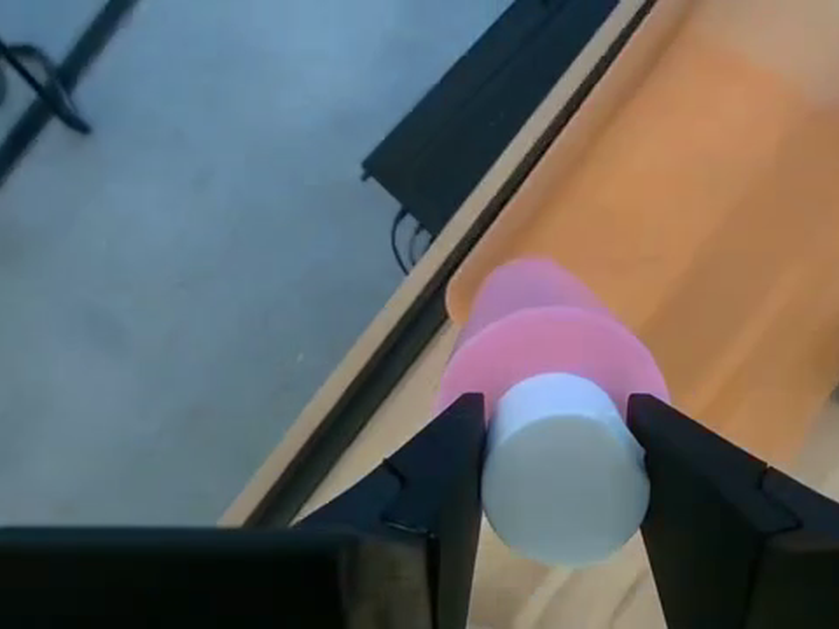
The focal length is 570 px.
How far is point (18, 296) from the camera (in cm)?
131.6
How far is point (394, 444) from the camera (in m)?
0.36
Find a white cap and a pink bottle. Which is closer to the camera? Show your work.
White cap: pixel (563, 481), depth ≈ 8.6 cm
Pink bottle: pixel (584, 355), depth ≈ 11.2 cm
Comparison: 8.6 < 11.2
Answer: white cap
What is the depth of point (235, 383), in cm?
124.6
